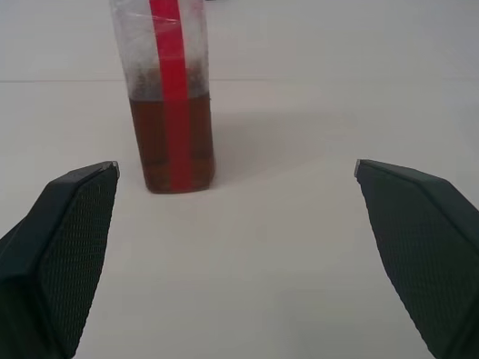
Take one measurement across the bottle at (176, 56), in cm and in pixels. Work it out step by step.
Physical span ~ 4.4 cm
Edges: (120, 59), (207, 55)
Span in pixels = sqrt((207 - 120)**2 + (59 - 55)**2) = 87 px
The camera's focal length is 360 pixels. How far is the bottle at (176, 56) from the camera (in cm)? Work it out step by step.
Depth = focal length * physical span / span in pixels = 360 * 4.4 / 87 = 18.2 cm
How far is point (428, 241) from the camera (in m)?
0.070
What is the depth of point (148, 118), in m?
0.190
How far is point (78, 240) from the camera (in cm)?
7.2
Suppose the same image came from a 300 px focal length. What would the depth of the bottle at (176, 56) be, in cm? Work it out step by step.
Depth = focal length * physical span / span in pixels = 300 * 4.4 / 87 = 15.2 cm
